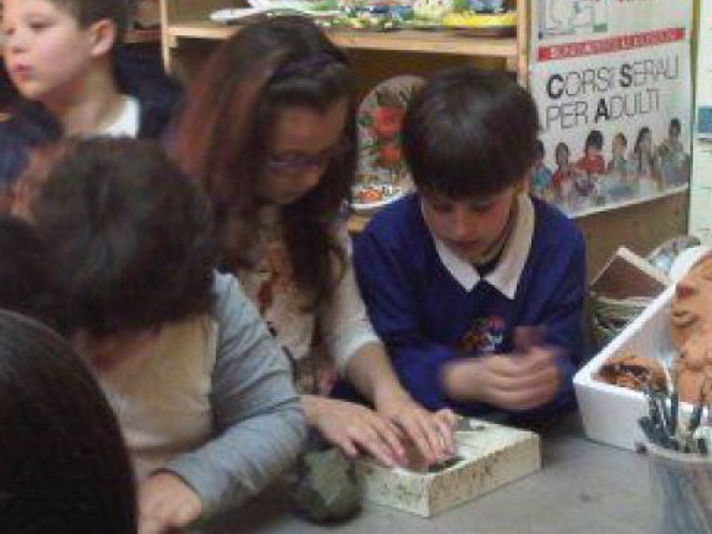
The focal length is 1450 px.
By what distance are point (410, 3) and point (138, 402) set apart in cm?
90

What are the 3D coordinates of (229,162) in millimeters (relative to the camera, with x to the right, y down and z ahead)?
(-129, -107, 1474)

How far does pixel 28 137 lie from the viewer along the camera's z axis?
1810 mm

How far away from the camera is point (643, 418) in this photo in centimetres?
130

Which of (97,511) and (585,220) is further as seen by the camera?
(585,220)

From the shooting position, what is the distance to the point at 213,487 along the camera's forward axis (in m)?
1.26

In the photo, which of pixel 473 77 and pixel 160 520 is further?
pixel 473 77

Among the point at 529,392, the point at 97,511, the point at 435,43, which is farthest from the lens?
the point at 435,43

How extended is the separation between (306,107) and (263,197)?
0.34 ft

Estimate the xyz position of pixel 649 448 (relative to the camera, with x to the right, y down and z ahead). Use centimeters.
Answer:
(25, 16, 126)

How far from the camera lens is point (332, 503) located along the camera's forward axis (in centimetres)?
129

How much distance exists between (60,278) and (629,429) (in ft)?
2.11

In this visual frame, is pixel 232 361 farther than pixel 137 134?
No

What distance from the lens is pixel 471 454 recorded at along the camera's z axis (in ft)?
4.46

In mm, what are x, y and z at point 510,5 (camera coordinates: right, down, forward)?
(201, -341, 1878)

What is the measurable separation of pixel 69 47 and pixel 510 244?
647 millimetres

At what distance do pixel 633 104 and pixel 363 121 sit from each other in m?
0.45

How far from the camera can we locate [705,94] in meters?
1.92

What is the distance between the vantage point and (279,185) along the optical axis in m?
1.50

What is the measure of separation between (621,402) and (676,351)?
18cm

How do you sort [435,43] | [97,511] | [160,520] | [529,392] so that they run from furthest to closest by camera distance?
[435,43], [529,392], [160,520], [97,511]

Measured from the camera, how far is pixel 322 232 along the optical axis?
156 cm

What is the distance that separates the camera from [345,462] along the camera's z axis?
4.40 ft
